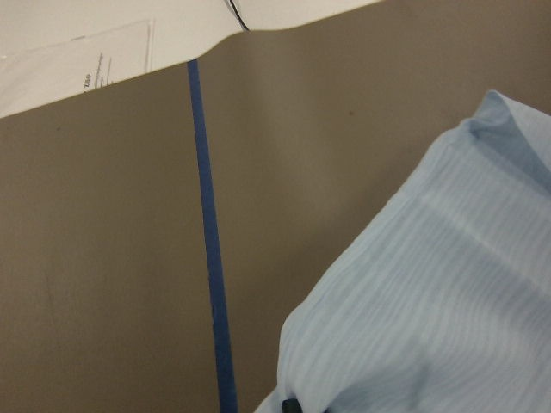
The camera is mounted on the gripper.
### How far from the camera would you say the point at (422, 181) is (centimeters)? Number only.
25.4

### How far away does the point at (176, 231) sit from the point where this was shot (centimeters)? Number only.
29.0

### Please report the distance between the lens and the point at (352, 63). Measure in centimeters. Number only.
33.5

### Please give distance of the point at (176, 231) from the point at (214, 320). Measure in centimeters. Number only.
7.4

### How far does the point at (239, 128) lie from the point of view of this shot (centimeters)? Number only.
32.5

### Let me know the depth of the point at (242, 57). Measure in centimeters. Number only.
36.2

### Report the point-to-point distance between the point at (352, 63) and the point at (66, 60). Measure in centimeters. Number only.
47.6

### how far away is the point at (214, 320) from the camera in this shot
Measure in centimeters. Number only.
25.2

